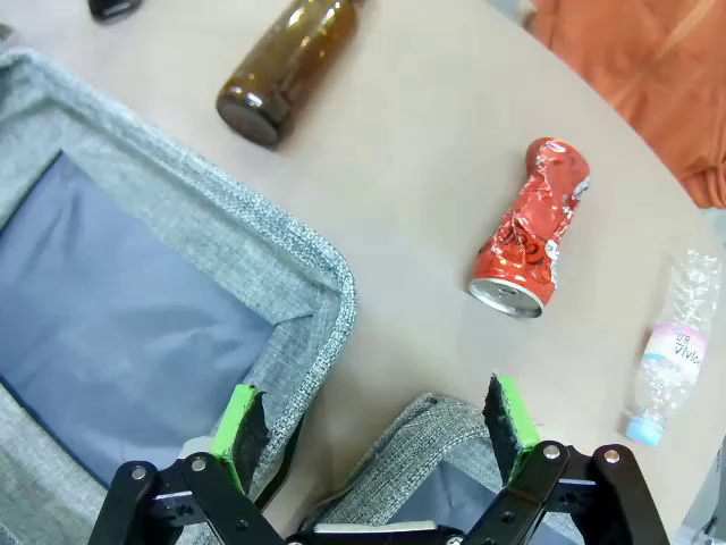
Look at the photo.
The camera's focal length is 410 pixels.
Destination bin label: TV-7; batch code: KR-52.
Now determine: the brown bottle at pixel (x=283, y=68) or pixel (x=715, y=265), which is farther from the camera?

pixel (x=715, y=265)

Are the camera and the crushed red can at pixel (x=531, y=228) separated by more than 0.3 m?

no

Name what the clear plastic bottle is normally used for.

Holding drinks.

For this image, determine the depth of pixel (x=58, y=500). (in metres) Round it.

~0.18 m

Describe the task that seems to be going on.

Probably sorting items into bins.

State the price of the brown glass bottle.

Can't tell from the photo.

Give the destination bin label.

TV-7

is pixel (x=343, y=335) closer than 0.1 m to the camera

no

